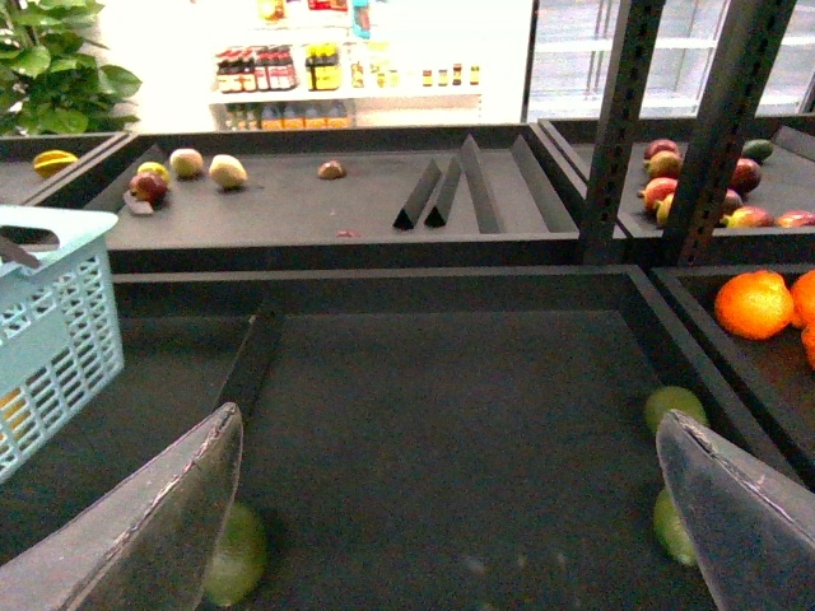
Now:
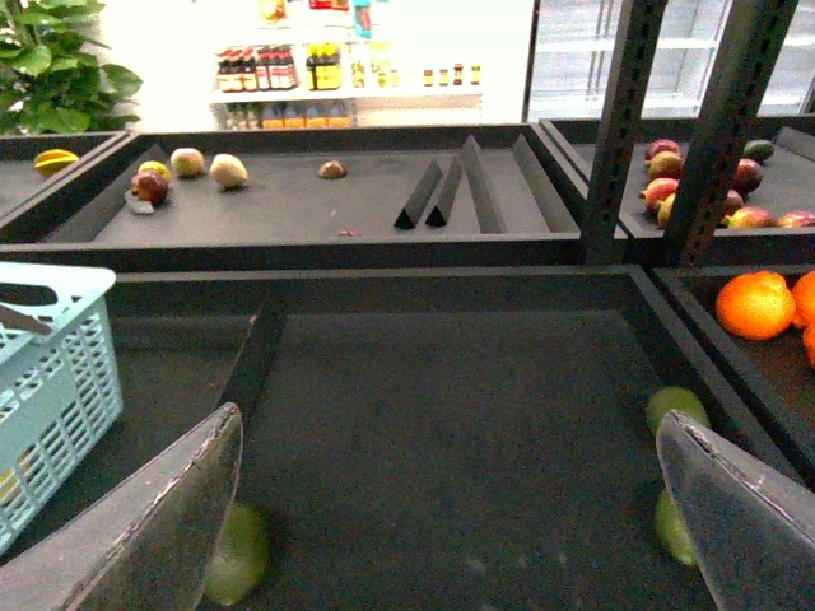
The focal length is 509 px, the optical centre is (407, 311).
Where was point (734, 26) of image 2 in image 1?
[732, 24]
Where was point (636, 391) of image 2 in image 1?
[635, 391]
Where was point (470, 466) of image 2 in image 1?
[469, 466]
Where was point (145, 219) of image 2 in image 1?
[144, 220]
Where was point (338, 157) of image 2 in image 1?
[337, 157]
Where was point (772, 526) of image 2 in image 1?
on the gripper
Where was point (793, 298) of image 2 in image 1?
[792, 297]
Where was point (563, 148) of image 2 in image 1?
[562, 148]
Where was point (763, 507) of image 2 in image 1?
on the gripper
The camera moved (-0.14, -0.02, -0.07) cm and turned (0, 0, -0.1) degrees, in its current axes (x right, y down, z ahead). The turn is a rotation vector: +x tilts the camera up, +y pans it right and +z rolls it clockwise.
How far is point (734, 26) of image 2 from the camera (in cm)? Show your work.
Match in image 1: (732, 24)
Lens distortion: small
Corrected for the turn = (732, 24) rotated by (0, 0, 0.1) degrees = (733, 25)
Shift in x = 733 - 734 = -1 px, too small to triangulate
Depth by eye ~ 64.1 cm
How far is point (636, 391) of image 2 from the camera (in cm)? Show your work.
Match in image 1: (635, 391)
Lens distortion: small
Corrected for the turn = (635, 391) rotated by (0, 0, 0.1) degrees = (635, 391)
Shift in x = 635 - 636 = -1 px, too small to triangulate
Depth by eye ~ 68.2 cm
